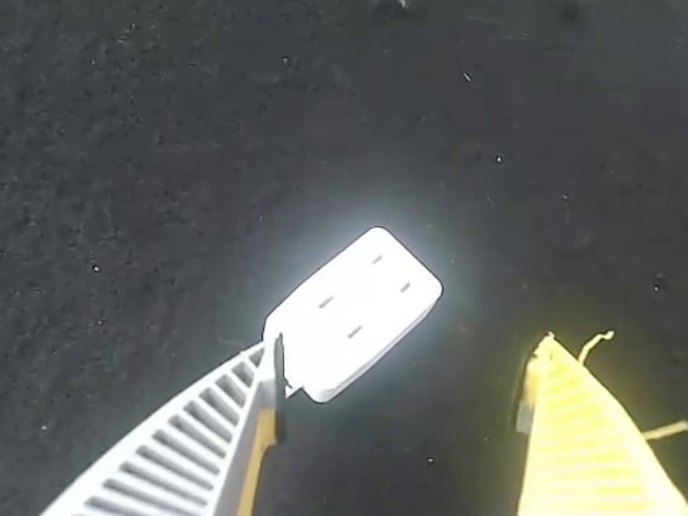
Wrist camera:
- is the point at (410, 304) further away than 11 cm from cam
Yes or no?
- yes
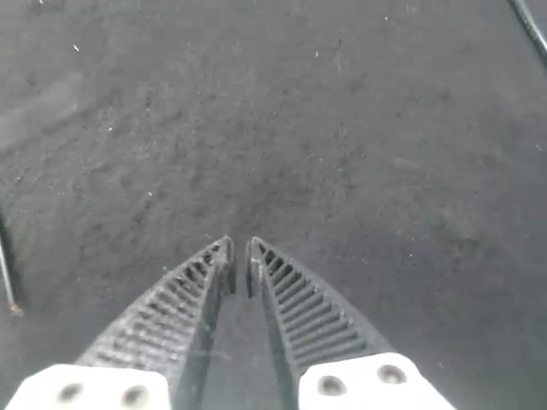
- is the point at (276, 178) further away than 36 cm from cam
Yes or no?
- no
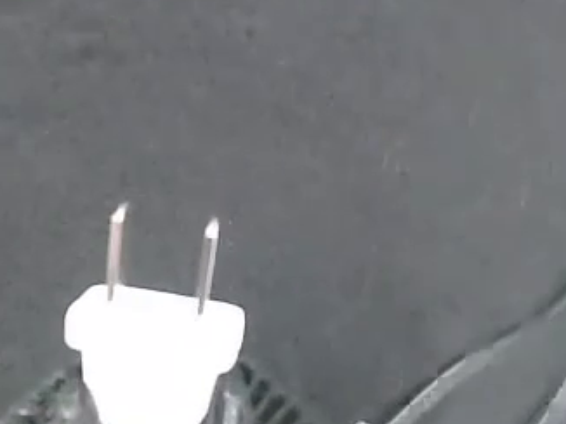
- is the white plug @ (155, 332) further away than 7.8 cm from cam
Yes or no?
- yes
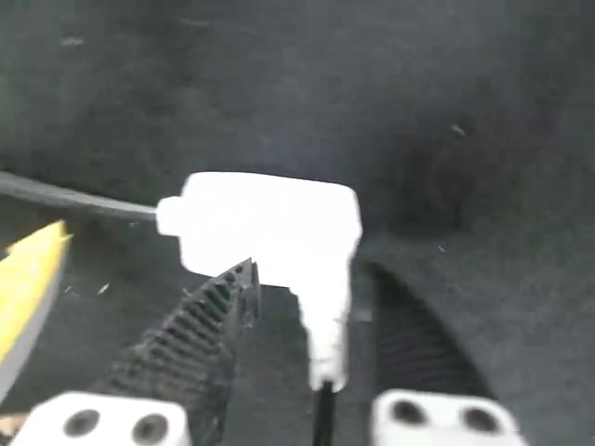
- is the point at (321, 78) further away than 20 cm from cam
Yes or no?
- no
